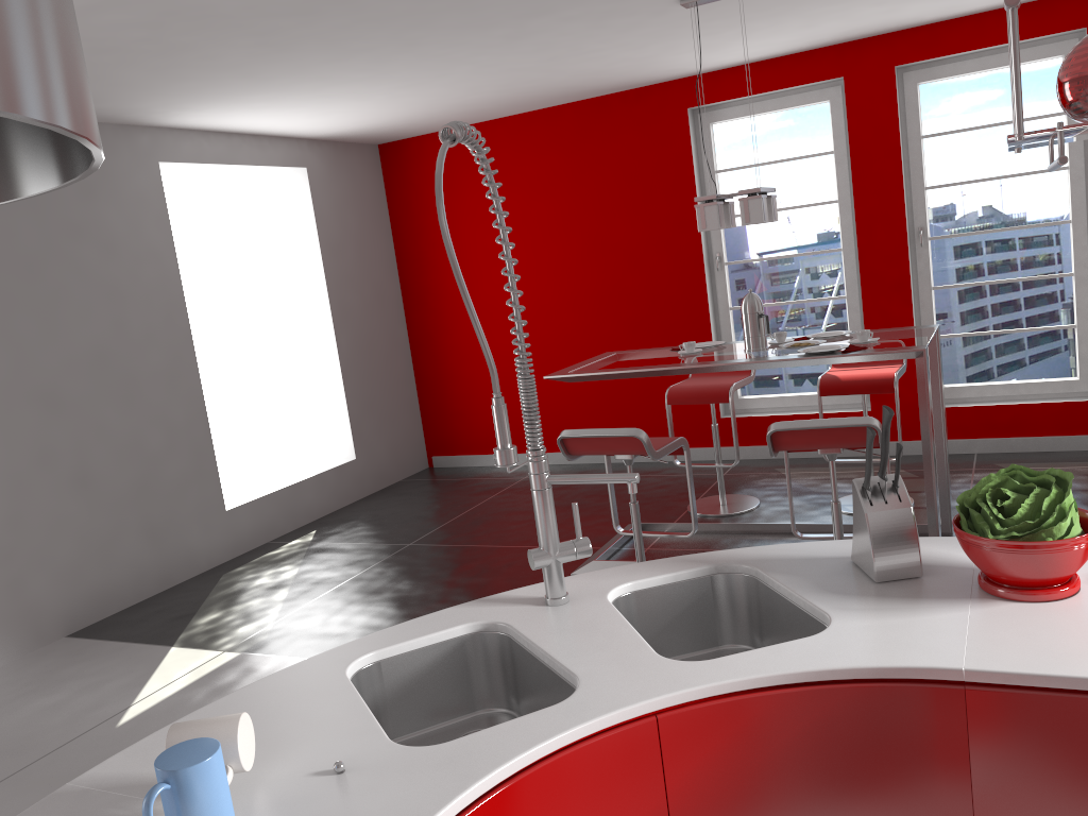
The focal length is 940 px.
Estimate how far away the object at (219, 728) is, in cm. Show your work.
Opposite edges: (165, 744), (255, 744)
Actual size ≈ 12.4 cm
Size in the image = 255 − 165 = 90 px
Depth = focal length × actual size / size in the image = 940 × 12.4 / 90 = 129.5 cm
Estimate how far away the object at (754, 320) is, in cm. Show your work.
Opposite edges: (751, 290), (759, 357)
Actual size ≈ 31.3 cm
Size in the image = √((759 − 751)² + (357 − 290)²) = 67 px
Depth = focal length × actual size / size in the image = 940 × 31.3 / 67 = 439.1 cm
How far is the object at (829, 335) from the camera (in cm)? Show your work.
Opposite edges: (808, 336), (851, 334)
Actual size ≈ 20.7 cm
Size in the image = √((851 − 808)² + (336 − 334)²) = 43 px
Depth = focal length × actual size / size in the image = 940 × 20.7 / 43 = 452.5 cm
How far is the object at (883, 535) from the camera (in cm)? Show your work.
Opposite edges: (877, 475), (889, 580)
Actual size ≈ 20.2 cm
Size in the image = √((889 − 877)² + (580 − 475)²) = 106 px
Depth = focal length × actual size / size in the image = 940 × 20.2 / 106 = 179.1 cm
